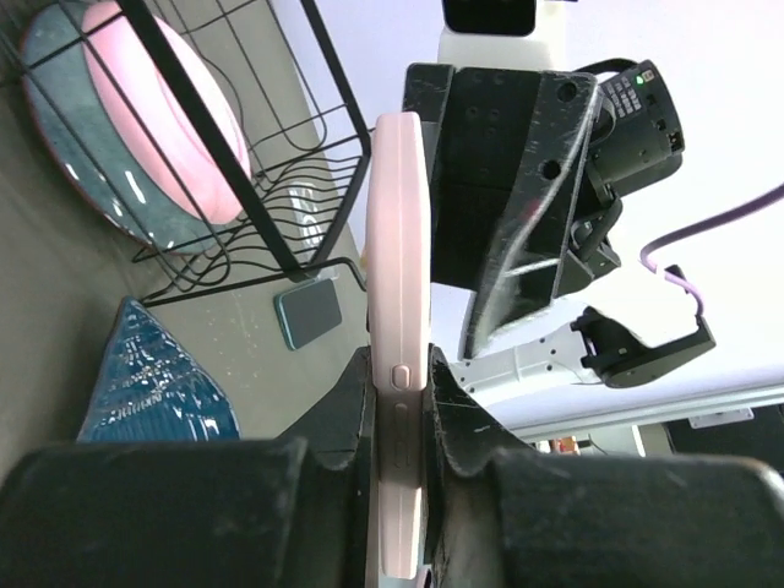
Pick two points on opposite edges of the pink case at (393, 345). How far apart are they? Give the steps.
Actual size ≈ 1.2 cm
Endpoints: (371, 345), (428, 346)
Apparent size = √((428 - 371)² + (346 - 345)²) = 57 px
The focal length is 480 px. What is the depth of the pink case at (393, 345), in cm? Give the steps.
Distance = focal length · actual size / apparent size = 480 · 1.2 / 57 = 10.1 cm
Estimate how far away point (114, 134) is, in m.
0.339
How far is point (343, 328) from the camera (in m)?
0.753
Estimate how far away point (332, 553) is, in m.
0.060
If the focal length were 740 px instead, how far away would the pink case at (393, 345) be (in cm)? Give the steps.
Distance = focal length · actual size / apparent size = 740 · 1.2 / 57 = 15.6 cm
